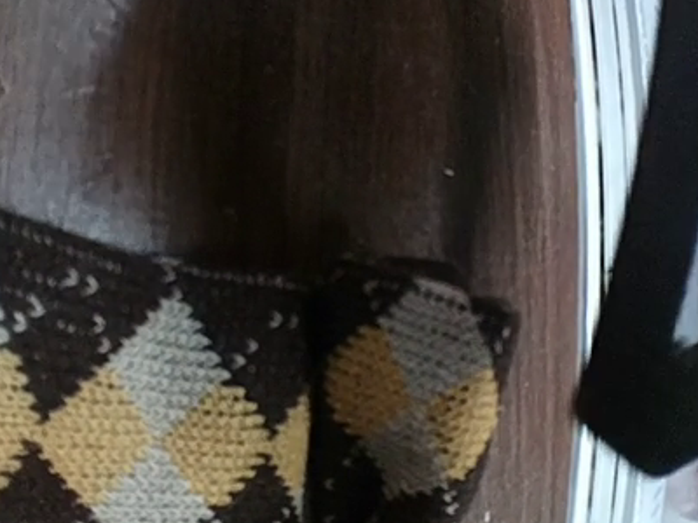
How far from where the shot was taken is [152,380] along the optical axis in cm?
6.4

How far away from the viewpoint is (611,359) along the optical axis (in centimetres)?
6.5

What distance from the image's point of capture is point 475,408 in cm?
7.5

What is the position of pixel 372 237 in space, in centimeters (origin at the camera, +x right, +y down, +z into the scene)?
(0.4, -0.4, 10.2)

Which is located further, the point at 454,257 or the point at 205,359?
the point at 454,257

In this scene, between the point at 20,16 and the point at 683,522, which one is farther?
the point at 683,522

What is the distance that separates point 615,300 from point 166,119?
2.38 inches

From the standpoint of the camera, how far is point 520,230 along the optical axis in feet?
0.471

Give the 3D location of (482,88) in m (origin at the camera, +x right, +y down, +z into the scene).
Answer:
(0.031, -0.040, 0.129)

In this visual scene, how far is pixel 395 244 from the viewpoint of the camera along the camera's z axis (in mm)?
107

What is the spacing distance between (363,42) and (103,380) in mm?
71

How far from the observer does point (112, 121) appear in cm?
6.7

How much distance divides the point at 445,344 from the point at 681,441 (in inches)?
1.28

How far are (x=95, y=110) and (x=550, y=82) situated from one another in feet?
0.433

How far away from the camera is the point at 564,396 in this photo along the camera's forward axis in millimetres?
168

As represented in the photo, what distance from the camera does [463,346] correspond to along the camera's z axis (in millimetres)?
75

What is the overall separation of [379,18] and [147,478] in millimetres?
86

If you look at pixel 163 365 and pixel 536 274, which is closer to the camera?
pixel 163 365

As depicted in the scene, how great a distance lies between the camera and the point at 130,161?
6.9 cm

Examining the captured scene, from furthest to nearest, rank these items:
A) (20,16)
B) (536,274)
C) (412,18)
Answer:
(536,274) > (412,18) > (20,16)

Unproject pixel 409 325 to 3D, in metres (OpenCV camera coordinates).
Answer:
(0.008, 0.008, 0.076)

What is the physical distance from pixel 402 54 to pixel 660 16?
58 mm

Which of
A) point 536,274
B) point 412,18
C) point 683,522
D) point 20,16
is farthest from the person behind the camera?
point 683,522
